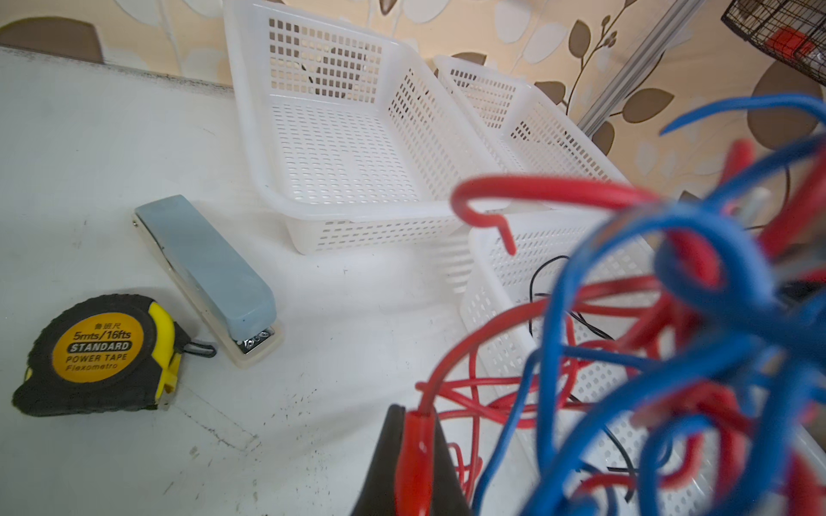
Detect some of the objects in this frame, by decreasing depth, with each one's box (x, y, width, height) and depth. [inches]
- white plastic basket: [434, 56, 193, 127]; 24.5 in
- white plastic basket: [225, 0, 278, 254]; 17.5 in
- black yellow tape measure: [12, 294, 203, 122]; 7.1 in

